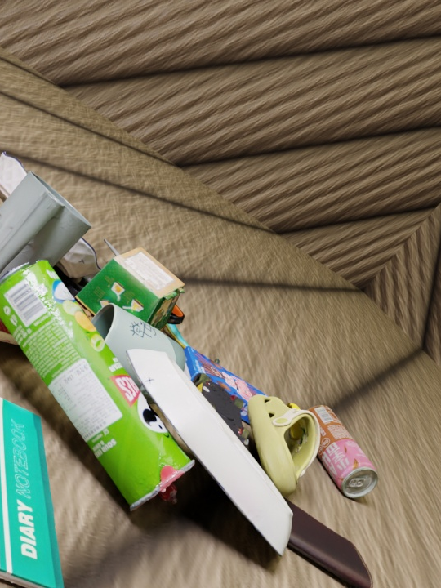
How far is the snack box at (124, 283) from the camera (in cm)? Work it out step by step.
Opposite edges: (104, 266), (170, 322)
Actual size parallel to the image plane ≈ 11.0 cm
Apparent size = √((170 − 104)² + (322 − 266)²) = 87 px
Focal length ≈ 750 px
Depth = focal length × actual size / apparent size = 750 × 11.0 / 87 = 94.8 cm
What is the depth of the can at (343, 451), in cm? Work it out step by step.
Opposite edges: (310, 409), (370, 491)
Actual size parallel to the image plane ≈ 15.0 cm
Apparent size = √((370 − 310)² + (491 − 409)²) = 102 px
Depth = focal length × actual size / apparent size = 750 × 15.0 / 102 = 110.3 cm
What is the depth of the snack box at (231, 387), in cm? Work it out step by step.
Opposite edges: (187, 346), (262, 394)
Actual size parallel to the image plane ≈ 12.7 cm
Apparent size = √((262 − 187)² + (394 − 346)²) = 89 px
Depth = focal length × actual size / apparent size = 750 × 12.7 / 89 = 107.0 cm
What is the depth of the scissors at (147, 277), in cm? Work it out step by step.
Opposite edges: (104, 238), (177, 324)
Actual size parallel to the image plane ≈ 17.2 cm
Apparent size = √((177 − 104)² + (324 − 238)²) = 113 px
Depth = focal length × actual size / apparent size = 750 × 17.2 / 113 = 114.2 cm
